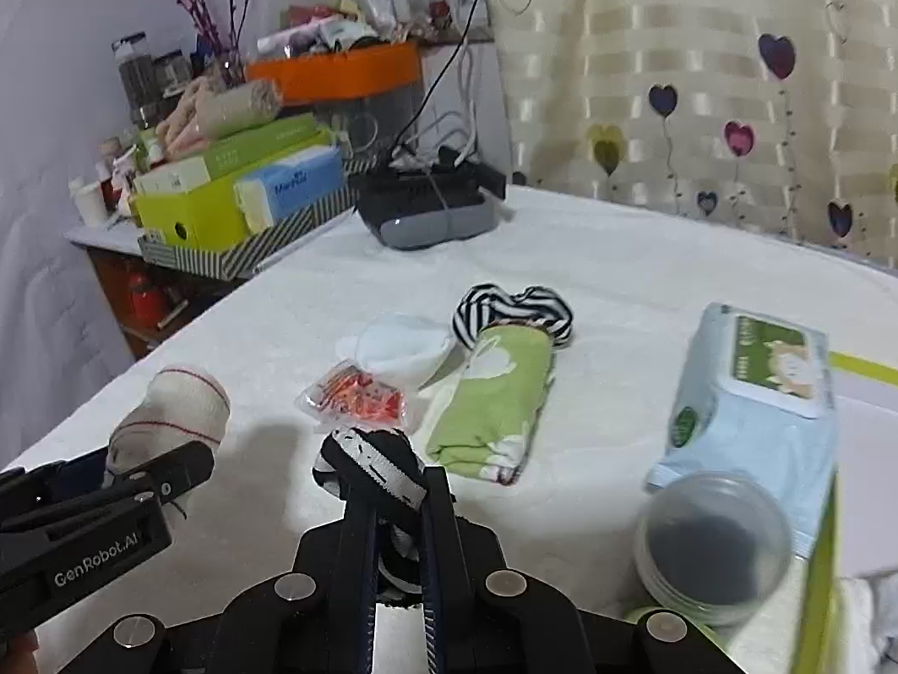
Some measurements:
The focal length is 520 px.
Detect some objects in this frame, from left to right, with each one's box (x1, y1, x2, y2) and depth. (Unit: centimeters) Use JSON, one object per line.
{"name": "blue tissue pack", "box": [235, 146, 344, 233], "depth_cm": 59.6}
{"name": "orange plastic basket", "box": [247, 42, 422, 106], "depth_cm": 73.5}
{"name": "red candy packet", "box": [297, 361, 405, 430], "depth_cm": 32.9}
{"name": "white face mask", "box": [336, 313, 454, 393], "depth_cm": 33.4}
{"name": "black electronic device", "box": [356, 149, 506, 249], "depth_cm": 51.7}
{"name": "green rolled towel", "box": [428, 324, 553, 485], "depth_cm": 28.0}
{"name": "clear plastic jar", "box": [634, 473, 792, 627], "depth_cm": 16.5}
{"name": "blue wet wipes pack", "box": [648, 304, 838, 556], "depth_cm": 20.4}

